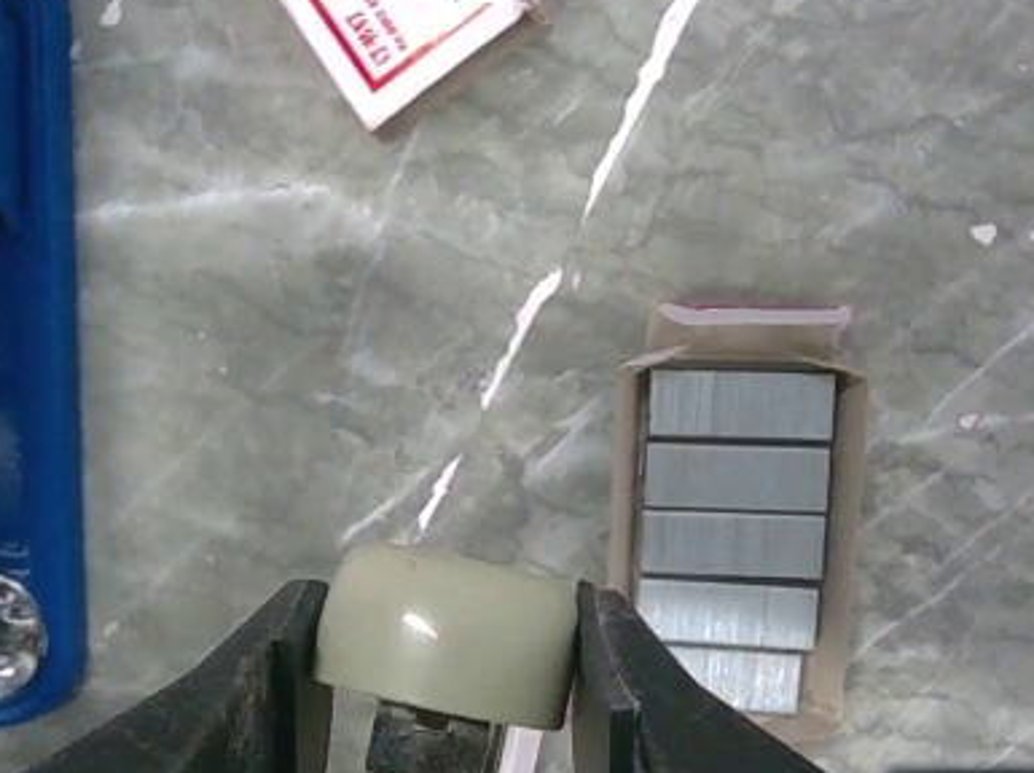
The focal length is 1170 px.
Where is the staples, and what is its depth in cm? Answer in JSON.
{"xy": [734, 535], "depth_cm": 22.4}
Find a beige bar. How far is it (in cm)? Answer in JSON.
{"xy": [444, 615], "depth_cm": 12.1}
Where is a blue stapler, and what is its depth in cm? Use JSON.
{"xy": [38, 344], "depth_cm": 22.9}
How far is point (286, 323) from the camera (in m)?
0.23
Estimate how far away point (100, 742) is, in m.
0.09
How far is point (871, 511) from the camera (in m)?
0.23
